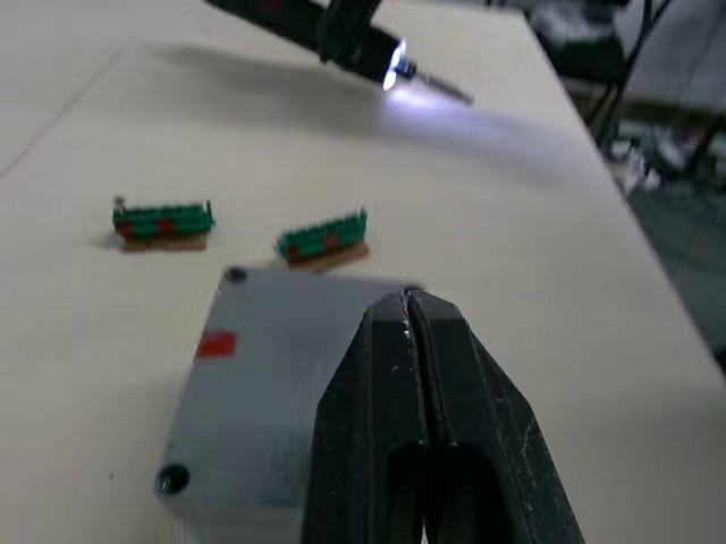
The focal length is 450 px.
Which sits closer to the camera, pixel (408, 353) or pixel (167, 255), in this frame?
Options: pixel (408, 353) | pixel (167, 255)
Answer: pixel (408, 353)
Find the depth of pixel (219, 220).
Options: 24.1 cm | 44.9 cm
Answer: 24.1 cm
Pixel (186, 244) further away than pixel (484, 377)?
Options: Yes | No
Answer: Yes
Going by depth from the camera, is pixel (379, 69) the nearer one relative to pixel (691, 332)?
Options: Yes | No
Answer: No
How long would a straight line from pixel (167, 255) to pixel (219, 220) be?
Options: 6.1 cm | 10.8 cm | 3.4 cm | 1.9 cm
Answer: 3.4 cm
